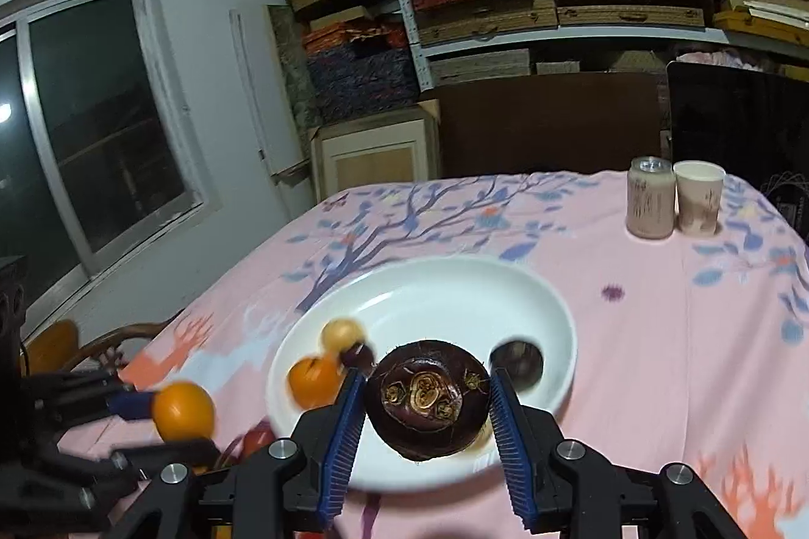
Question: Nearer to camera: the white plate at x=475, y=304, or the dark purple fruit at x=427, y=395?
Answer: The dark purple fruit is in front.

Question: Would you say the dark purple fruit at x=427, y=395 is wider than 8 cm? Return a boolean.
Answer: False

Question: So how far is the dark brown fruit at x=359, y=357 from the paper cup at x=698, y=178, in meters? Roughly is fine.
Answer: ~0.43 m

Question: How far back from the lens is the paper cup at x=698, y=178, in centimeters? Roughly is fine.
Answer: Approximately 35 cm.

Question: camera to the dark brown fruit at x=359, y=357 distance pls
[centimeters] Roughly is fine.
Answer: Its depth is about 31 cm.

